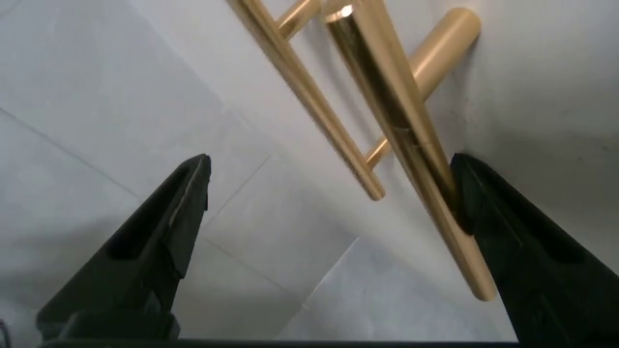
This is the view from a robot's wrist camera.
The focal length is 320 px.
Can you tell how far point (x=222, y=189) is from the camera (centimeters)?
57.9cm
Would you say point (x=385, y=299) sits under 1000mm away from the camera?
yes
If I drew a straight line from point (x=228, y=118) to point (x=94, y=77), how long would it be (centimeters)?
19.1cm
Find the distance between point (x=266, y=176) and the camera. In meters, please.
0.616m
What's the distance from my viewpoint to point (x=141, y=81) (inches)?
17.4in
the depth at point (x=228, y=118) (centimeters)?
53.0cm
